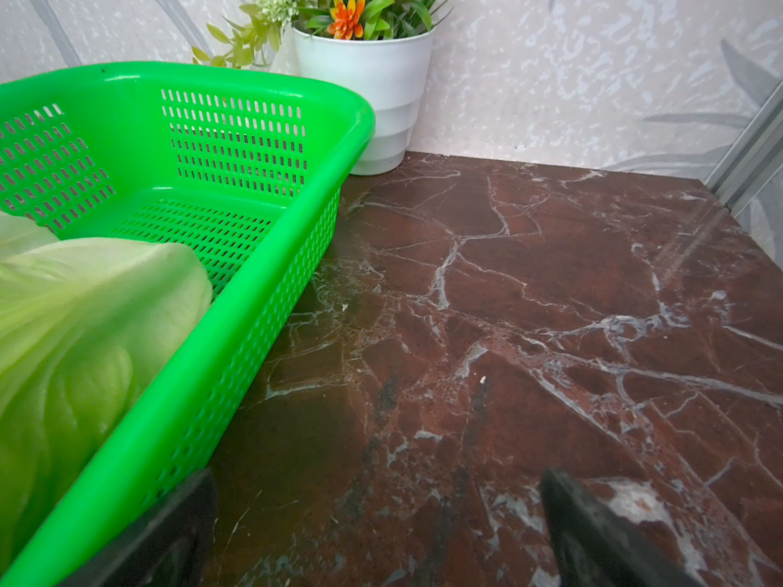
Query: Say the move that gets the fingers lined up with the green basket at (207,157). Measure in centimeters. Reply in plain English.
Result: Before approaching the green basket, the arm must first move 15.4 centimetres left and 5.9 centimetres up.
Query: What's the forward offset of the green basket from the fingertips along the tool axis? Measure in centimeters. Reply in plain English.
Result: To be level with the green basket, the gripper must still advance 25.5 centimetres.
